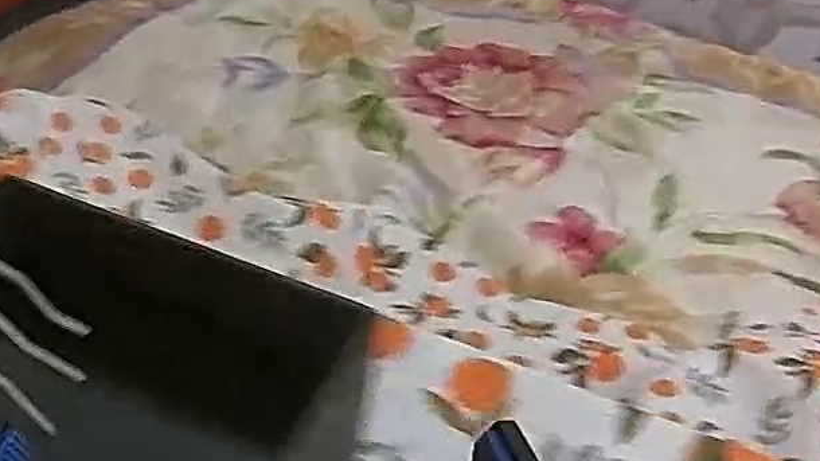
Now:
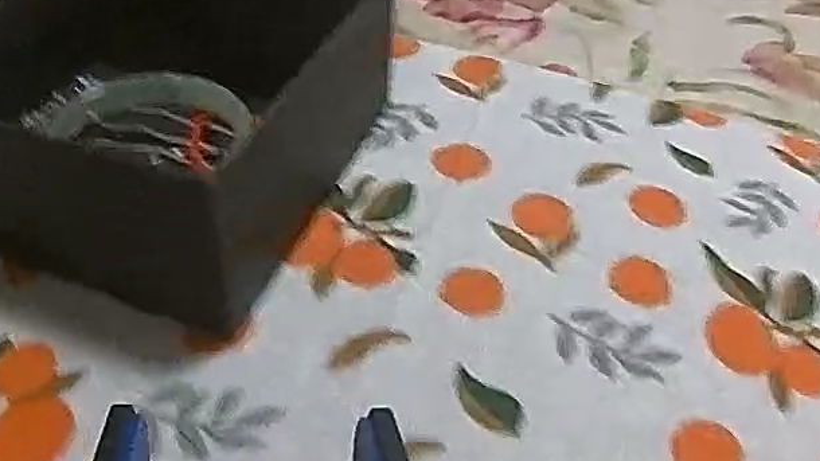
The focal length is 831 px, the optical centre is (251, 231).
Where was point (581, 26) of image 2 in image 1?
[605, 158]
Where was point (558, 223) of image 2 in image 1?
out of view
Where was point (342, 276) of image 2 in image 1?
out of view
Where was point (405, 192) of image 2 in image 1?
out of view
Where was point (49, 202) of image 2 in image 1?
out of view
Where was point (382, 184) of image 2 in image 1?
out of view
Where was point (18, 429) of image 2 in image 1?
out of view
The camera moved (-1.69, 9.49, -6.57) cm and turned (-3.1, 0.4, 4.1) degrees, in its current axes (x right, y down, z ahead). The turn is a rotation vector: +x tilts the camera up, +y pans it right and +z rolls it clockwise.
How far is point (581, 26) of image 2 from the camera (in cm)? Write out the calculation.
Same point in image 1: (605, 158)
Lens distortion: too large to triangulate
Depth ≈ 94.3 cm
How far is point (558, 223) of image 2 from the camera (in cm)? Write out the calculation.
Same point in image 1: out of view, so can't triangulate
Depth ≈ 25.3 cm
